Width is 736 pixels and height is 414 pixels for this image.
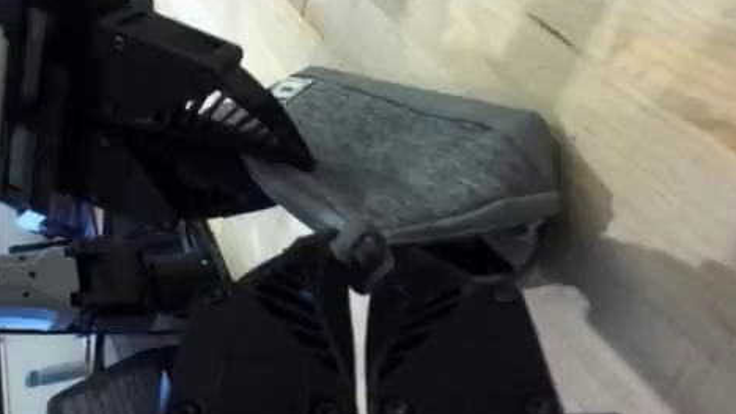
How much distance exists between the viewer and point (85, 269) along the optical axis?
1.704 feet

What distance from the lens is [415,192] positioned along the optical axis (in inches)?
8.96

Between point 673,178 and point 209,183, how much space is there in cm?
19.2

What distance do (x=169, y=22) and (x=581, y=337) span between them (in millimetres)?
220

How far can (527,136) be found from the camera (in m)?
0.228

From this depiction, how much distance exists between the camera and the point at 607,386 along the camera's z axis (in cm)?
22.6

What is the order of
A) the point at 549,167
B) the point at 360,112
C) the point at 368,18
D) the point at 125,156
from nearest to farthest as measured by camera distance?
the point at 549,167 < the point at 125,156 < the point at 360,112 < the point at 368,18

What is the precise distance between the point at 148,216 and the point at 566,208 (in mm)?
186

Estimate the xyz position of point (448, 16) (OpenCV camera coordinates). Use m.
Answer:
(0.040, -0.095, 0.287)

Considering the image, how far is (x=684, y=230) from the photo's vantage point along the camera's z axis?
197 mm

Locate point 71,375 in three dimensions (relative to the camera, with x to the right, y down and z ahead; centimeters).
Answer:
(-103.9, 59.1, 199.3)

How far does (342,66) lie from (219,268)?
0.305 metres

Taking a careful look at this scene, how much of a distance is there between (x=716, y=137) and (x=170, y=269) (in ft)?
1.662

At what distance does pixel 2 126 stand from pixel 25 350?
85.58 inches

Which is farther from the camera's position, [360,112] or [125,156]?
[360,112]

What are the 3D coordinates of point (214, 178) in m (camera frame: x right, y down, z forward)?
(-0.072, -0.013, 0.268)

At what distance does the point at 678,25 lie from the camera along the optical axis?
0.635ft

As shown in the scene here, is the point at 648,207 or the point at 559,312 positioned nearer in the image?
the point at 648,207

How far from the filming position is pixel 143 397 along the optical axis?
1767 millimetres

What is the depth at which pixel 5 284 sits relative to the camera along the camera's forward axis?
18.54 inches

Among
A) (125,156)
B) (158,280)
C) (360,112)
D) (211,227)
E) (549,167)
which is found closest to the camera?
(549,167)

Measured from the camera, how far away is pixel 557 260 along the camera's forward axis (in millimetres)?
242

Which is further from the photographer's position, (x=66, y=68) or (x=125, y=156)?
(x=125, y=156)
